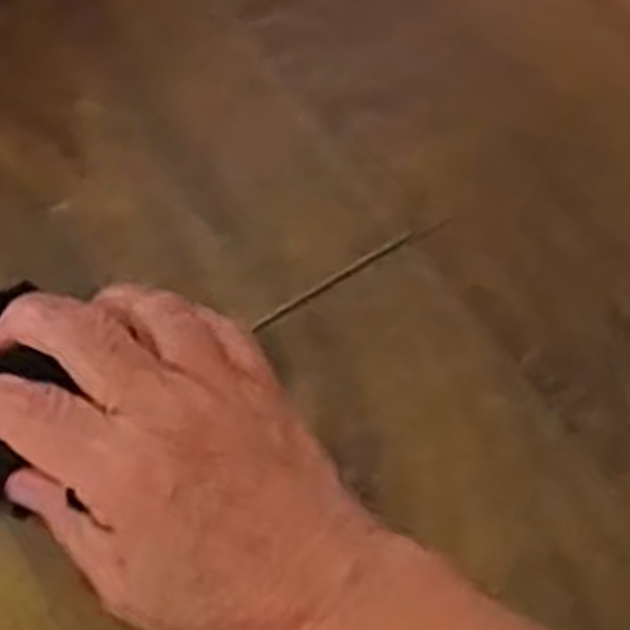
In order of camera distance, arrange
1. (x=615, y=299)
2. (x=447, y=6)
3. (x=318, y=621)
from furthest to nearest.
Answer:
(x=447, y=6)
(x=615, y=299)
(x=318, y=621)

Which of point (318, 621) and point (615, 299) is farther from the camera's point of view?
point (615, 299)

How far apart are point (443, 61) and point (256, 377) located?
0.17 m

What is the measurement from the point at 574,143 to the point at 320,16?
116 millimetres

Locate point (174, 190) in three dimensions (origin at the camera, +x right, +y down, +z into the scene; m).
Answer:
(-0.054, -0.048, 0.458)

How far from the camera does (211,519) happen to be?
359 mm

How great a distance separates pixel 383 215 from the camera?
18.00 inches

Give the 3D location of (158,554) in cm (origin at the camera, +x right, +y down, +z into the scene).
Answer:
(-4.7, 7.1, 36.2)

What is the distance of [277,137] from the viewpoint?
0.47 m

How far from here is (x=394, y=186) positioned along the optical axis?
1.520 ft

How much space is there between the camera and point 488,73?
0.48 m

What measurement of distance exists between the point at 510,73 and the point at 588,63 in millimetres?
32

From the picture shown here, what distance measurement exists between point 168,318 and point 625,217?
0.18 m

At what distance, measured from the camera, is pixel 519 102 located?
477 millimetres

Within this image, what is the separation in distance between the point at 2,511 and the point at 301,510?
106mm

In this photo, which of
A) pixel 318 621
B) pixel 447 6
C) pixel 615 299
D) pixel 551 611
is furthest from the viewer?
pixel 447 6

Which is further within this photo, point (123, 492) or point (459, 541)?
point (459, 541)

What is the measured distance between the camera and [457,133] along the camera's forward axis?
0.47 meters

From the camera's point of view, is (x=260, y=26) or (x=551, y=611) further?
(x=260, y=26)

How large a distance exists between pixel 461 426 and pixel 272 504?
90 millimetres

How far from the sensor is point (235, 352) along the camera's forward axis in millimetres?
397

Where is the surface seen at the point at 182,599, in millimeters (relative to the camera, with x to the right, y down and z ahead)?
(-40, 84, 362)

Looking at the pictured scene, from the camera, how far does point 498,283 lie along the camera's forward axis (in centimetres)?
44.9
